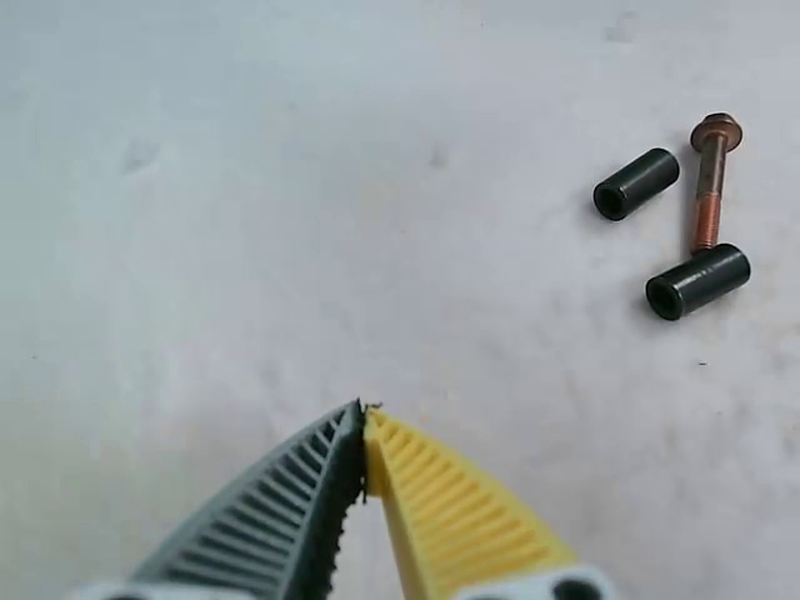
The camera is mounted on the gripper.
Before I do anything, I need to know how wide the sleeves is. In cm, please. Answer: 1.7 centimetres
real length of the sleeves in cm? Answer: 3.7 centimetres
